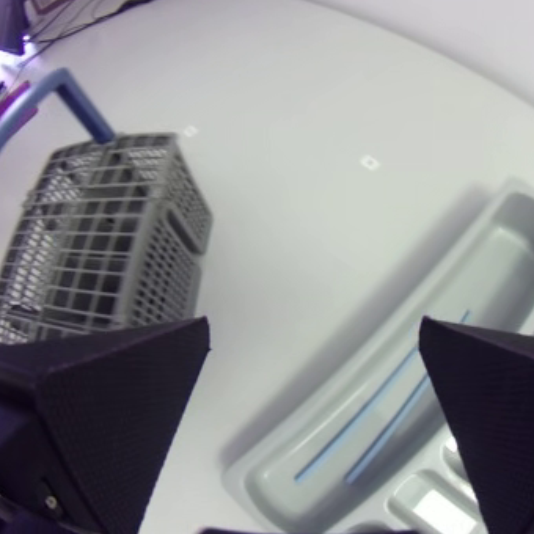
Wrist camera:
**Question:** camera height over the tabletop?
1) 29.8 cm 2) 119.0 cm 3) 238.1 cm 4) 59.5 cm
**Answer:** 1

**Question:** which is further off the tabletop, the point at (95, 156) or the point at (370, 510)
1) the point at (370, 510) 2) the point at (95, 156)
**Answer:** 2

